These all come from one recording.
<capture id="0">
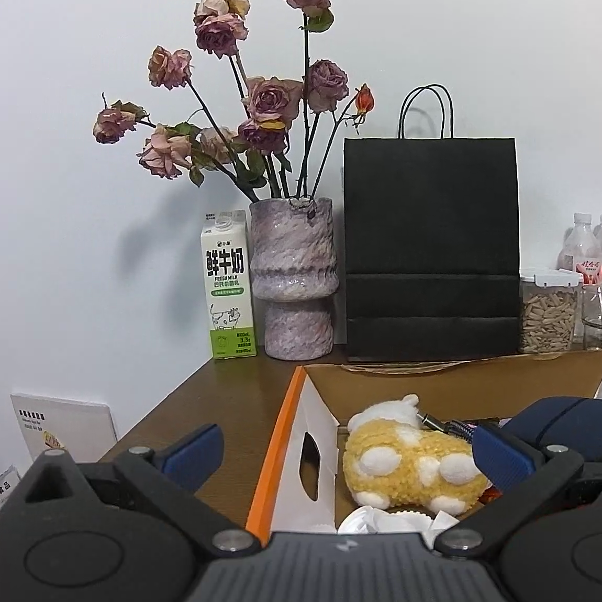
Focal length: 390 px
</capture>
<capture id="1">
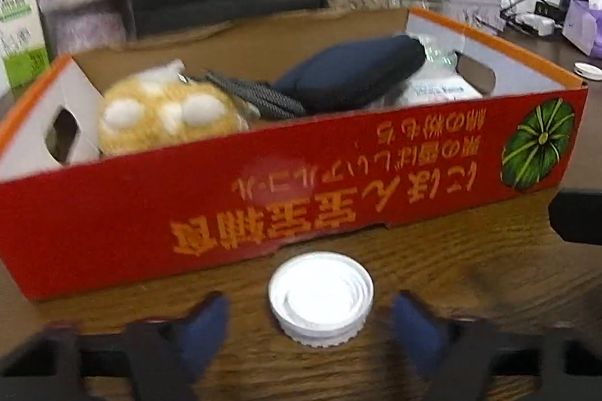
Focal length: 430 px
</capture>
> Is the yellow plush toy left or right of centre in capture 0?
right
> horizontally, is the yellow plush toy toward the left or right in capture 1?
left
